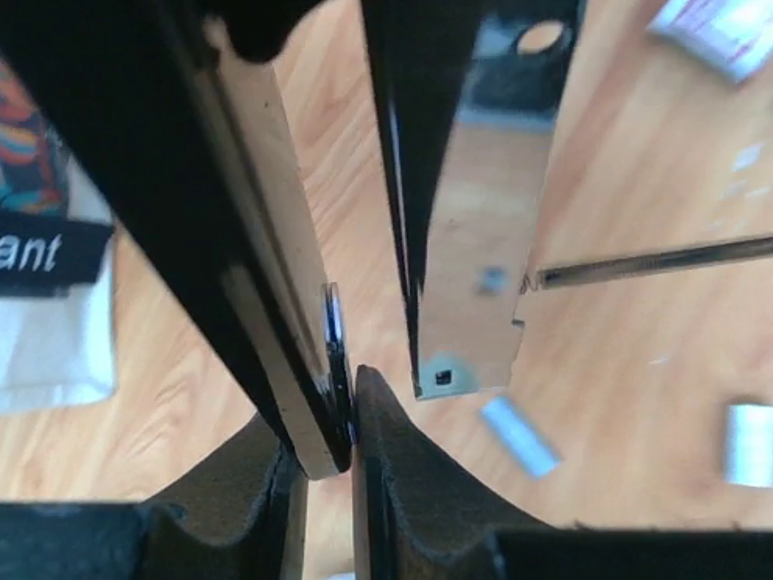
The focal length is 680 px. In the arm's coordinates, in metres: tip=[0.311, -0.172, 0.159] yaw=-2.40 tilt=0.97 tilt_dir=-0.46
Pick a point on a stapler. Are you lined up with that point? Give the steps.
Stapler: at (468, 219)
Spot straight below the gripper: (493, 343)
Gap right in the image ~ 0.046 m (measured parallel to the ground, though from here the point appears left of the landing spot)
Gap up in the image ~ 0.027 m
Image right, in the arm's axes = (cos(yaw), sin(yaw)) = (cos(-2.40), sin(-2.40)) = (-0.737, -0.675)
Image up, in the arm's axes = (-sin(yaw), cos(yaw)) = (0.675, -0.737)
Move = gap right * image right + gap up * image up = 0.046 * (-0.737, -0.675) + 0.027 * (0.675, -0.737) = (-0.016, -0.051) m
Goal = tip + move = (0.311, -0.172) + (-0.016, -0.051) = (0.295, -0.223) m
Distance to move = sqrt((-0.016)**2 + (-0.051)**2) = 0.053 m
Lined up (within 0.02 m)? 0.053 >= 0.02, so no
